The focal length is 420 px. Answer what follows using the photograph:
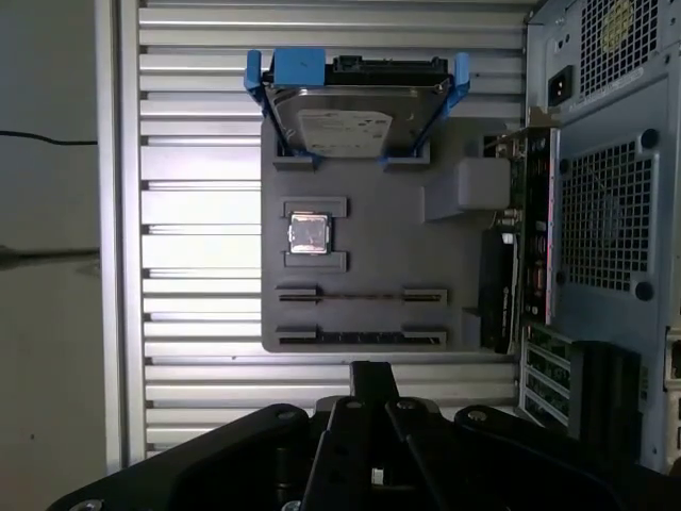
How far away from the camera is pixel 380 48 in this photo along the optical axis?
1.212 feet

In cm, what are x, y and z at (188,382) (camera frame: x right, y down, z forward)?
(-13.9, 11.1, 38.1)

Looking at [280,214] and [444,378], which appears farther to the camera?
[444,378]

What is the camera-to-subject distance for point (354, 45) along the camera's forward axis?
0.369 m

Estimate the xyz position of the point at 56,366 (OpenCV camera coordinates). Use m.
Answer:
(-0.808, 0.302, 1.182)

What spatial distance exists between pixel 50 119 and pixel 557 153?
1292 mm

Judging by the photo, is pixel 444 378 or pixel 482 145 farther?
pixel 444 378

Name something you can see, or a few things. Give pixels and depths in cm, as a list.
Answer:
- square silver processor chip (309, 233): 35.7 cm
- thin dark strip (363, 339): 37.1 cm
- hard drive (355, 101): 23.3 cm
- grey fixture (371, 245): 36.9 cm

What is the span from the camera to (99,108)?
1.201 ft

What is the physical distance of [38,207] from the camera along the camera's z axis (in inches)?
45.24

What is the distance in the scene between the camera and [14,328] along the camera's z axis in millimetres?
1173

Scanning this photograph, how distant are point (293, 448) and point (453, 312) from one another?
0.291m

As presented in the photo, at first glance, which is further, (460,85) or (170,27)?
(170,27)

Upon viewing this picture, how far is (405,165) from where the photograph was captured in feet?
1.112

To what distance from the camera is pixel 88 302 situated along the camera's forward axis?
117.1 centimetres

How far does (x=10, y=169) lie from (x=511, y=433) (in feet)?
4.728

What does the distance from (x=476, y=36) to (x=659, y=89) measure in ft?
0.636

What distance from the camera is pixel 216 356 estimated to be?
1.247ft
